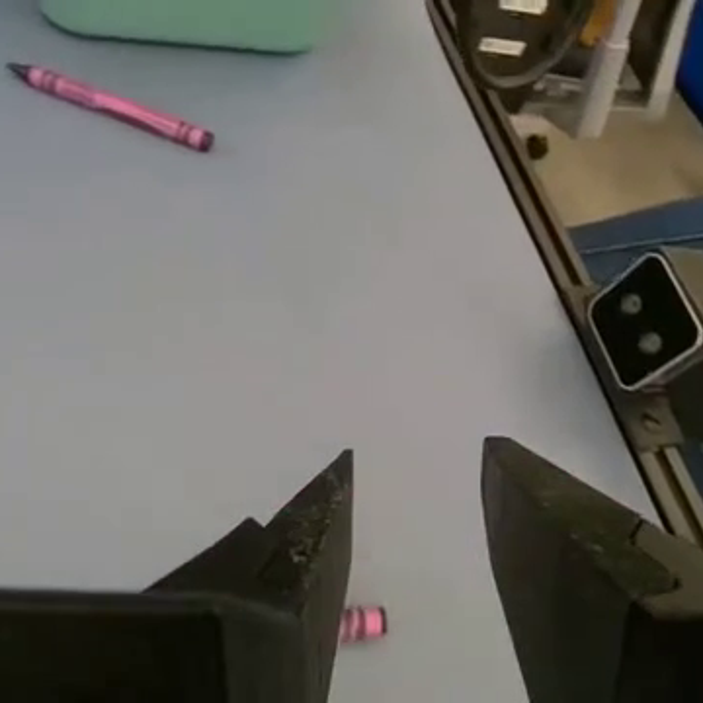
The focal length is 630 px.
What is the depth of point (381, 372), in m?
0.240
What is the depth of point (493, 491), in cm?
9.5
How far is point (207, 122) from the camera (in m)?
0.287
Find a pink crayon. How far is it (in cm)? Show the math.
Pixel: (86, 96)
Endpoints: (8, 66), (211, 143)
Span in the image = √((211 - 8)² + (143 - 66)²) = 217 px
True span ≈ 9.2 cm
Distance from the camera = focal length · true span / span in the image = 630 · 9.2 / 217 = 26.7 cm
